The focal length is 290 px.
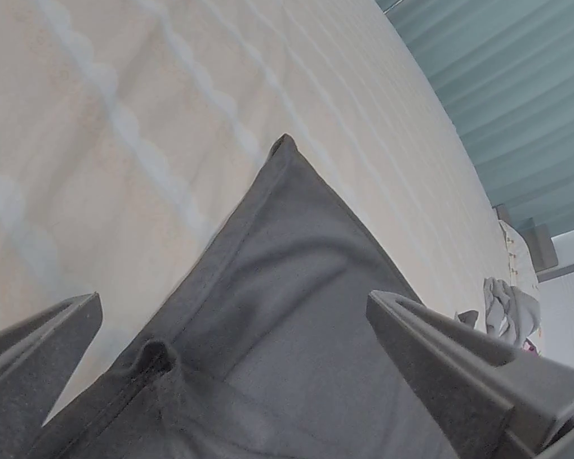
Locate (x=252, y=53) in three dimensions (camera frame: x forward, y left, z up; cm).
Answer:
(24.3, 2.9, 16.6)

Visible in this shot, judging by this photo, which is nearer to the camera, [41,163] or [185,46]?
[41,163]

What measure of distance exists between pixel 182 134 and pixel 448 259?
1.658ft

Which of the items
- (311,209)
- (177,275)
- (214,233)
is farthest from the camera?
(311,209)

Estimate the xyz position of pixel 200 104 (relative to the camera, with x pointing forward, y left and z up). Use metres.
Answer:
(0.185, 0.059, 0.086)

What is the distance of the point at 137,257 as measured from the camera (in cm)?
13.6

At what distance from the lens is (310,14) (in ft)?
1.273

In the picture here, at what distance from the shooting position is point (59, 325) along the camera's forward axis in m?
0.067

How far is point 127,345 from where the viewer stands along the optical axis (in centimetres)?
12.5

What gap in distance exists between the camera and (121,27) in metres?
0.144

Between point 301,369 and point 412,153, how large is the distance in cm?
45.3

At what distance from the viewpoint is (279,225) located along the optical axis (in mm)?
208

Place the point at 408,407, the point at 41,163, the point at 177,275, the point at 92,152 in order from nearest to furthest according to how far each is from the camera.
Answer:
the point at 41,163
the point at 92,152
the point at 177,275
the point at 408,407

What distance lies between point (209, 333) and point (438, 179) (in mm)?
610

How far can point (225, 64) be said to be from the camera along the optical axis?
211 millimetres

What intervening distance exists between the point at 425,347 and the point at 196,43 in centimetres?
23.9

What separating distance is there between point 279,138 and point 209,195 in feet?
0.310

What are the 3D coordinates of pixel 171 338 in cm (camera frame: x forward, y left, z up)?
(13.8, 5.5, -5.6)

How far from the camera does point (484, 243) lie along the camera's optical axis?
86.1cm

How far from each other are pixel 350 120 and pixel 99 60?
29.8cm

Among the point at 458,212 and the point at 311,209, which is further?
the point at 458,212

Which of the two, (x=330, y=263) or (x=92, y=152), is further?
(x=330, y=263)

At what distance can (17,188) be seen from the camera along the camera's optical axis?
9.5cm
